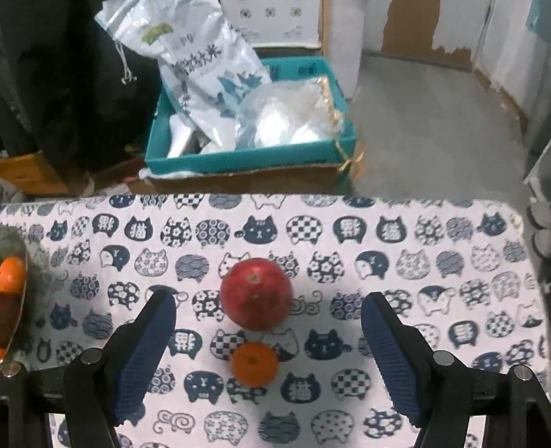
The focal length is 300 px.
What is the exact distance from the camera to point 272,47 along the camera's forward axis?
0.60 m

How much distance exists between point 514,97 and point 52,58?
1.81 metres

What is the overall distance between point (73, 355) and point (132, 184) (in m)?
0.51

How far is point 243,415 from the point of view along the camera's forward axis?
0.25 metres

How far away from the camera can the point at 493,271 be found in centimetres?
29.8

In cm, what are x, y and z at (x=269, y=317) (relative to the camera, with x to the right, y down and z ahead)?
(-0.5, 8.4, 26.4)

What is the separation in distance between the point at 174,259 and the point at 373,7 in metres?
1.45

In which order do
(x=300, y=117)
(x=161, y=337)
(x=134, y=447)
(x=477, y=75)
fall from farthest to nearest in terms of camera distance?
(x=477, y=75) → (x=300, y=117) → (x=134, y=447) → (x=161, y=337)

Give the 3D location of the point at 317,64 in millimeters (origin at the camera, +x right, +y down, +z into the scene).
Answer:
(93, -345, 586)

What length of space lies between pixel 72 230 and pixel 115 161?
53.6cm

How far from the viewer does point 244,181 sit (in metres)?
0.50

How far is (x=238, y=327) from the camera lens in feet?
0.99

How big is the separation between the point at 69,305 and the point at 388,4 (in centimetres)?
160.7

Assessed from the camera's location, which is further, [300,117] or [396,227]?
[300,117]

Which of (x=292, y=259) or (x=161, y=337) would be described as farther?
(x=292, y=259)

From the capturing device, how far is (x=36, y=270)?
33.5 cm

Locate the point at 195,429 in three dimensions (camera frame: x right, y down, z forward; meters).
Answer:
(-0.077, 0.203, 0.241)

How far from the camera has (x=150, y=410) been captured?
0.811ft

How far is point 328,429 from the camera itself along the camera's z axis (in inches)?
9.41

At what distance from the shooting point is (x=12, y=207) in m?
0.38

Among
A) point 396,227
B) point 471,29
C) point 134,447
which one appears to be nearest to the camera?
point 134,447

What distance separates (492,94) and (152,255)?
170.3 cm
